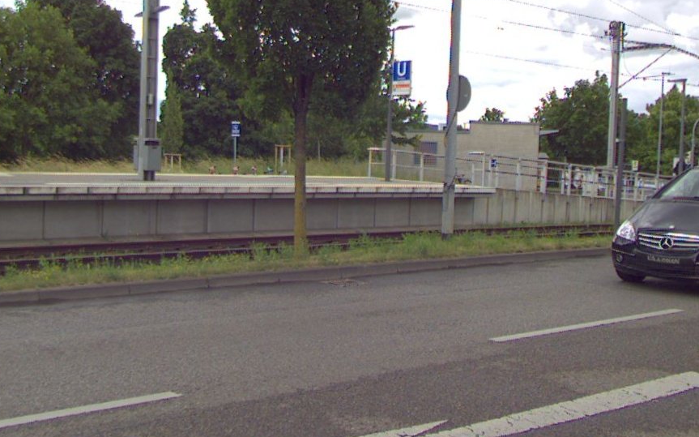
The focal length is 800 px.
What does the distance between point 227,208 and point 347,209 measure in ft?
11.4

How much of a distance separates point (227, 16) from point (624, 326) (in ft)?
21.1

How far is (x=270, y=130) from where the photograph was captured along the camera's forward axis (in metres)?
48.6

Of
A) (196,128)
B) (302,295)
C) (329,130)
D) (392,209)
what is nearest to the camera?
(302,295)

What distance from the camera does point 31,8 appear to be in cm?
3462

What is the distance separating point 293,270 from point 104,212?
6.96m

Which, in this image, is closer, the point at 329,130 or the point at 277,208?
the point at 277,208

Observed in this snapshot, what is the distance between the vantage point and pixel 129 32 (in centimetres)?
4214

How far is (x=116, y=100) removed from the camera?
36.6 metres

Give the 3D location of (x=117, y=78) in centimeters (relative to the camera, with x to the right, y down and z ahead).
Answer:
(-1199, -695, 3989)

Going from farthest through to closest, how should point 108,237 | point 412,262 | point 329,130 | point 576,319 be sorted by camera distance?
point 329,130
point 108,237
point 412,262
point 576,319

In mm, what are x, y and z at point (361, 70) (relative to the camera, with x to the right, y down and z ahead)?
(153, -2029, 11318)

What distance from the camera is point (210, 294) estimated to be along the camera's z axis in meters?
8.41

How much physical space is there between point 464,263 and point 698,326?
4251 millimetres

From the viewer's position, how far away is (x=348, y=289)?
9.26 m

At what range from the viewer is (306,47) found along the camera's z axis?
35.8 ft

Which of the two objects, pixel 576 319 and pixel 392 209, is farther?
pixel 392 209

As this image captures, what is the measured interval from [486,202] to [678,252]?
1232 centimetres

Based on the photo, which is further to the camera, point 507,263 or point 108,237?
point 108,237

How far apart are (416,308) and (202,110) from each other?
39553mm

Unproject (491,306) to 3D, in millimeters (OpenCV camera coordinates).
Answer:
(1398, 840, 8312)

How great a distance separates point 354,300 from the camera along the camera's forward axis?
8.46 m

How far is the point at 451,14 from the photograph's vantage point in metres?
13.4
